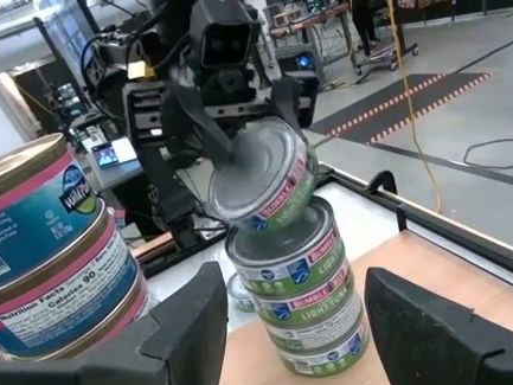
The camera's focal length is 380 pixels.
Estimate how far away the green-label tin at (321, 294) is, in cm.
28.8
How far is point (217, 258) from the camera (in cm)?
82.1
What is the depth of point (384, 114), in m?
3.636
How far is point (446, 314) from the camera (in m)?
0.073
